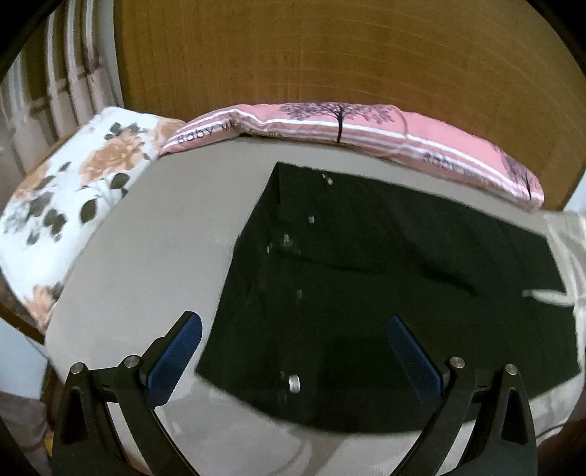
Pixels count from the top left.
Along the viewing direction, how far away is pixel column 278, row 207?
[a] 36 millimetres
[b] 75 millimetres
[c] 155 millimetres
[d] 319 millimetres
[d] 319 millimetres
Compare the depth of pixel column 427, row 400 and pixel column 181, row 286. Which is farther?
[a] pixel column 181, row 286
[b] pixel column 427, row 400
[a] pixel column 181, row 286
What's the depth of pixel column 424, row 323 in this frame?
[a] 133 millimetres
[b] 220 millimetres
[c] 80 millimetres
[d] 364 millimetres
[b] 220 millimetres
From where this photo was taken, how far away is pixel column 237, row 404?
[a] 373 millimetres
[b] 171 millimetres
[c] 1773 millimetres
[d] 813 millimetres
[b] 171 millimetres
camera to pixel column 449, row 349 distance pls
[a] 741 millimetres
[b] 383 millimetres
[c] 1436 millimetres
[d] 198 millimetres
[d] 198 millimetres
depth of pixel column 218, row 292
[a] 113 millimetres
[b] 246 millimetres
[b] 246 millimetres
How far apart, point to point, are pixel column 181, row 286 and pixel column 449, row 349?
[a] 329 millimetres
[b] 1152 millimetres
[c] 2157 millimetres
[d] 615 millimetres
[a] 329 millimetres
